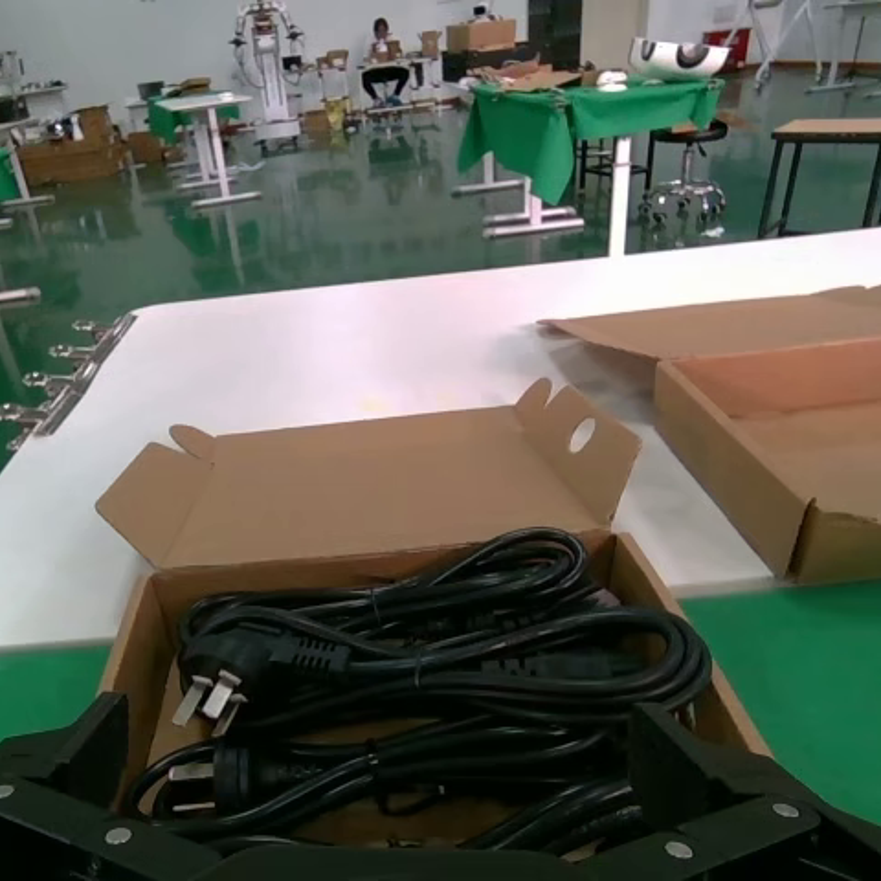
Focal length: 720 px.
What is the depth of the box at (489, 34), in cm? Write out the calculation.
Real size ≈ 41.1 cm
Endpoints: (446, 37), (514, 33)
Size in pixels = √((514 - 446)² + (37 - 33)²) = 68 px
Distance from the camera = focal length × real size / size in pixels = 720 × 41.1 / 68 = 435.2 cm
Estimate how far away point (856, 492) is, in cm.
41.3
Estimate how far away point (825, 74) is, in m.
5.108
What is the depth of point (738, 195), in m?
3.533
